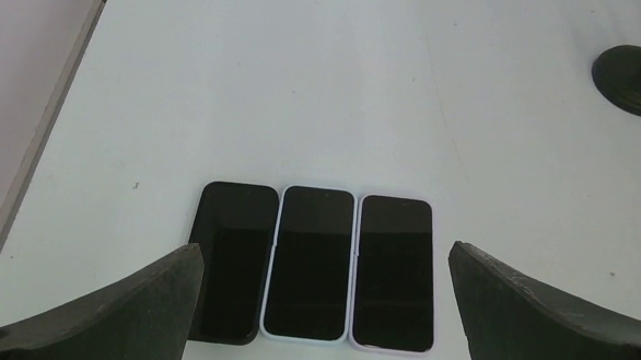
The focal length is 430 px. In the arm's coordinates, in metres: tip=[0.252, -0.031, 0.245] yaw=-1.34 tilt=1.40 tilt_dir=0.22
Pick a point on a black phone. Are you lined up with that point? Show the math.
Black phone: pixel (233, 229)
Where the gripper would land if it went straight down: (315, 358)
Gap right in the image: about -0.079 m
Gap up in the image: about 0.113 m
Image right, in the arm's axes = (cos(yaw), sin(yaw)) = (cos(-1.34), sin(-1.34)) = (0.229, -0.973)
Image up, in the arm's axes = (-sin(yaw), cos(yaw)) = (0.973, 0.229)
Move = gap right * image right + gap up * image up = -0.079 * (0.229, -0.973) + 0.113 * (0.973, 0.229) = (0.092, 0.103) m
Goal = tip + move = (0.252, -0.031) + (0.092, 0.103) = (0.344, 0.072) m
Length of the move = sqrt(0.092^2 + 0.103^2) = 0.138 m
Lined up (within 0.02 m)? 0.138 >= 0.02, so no
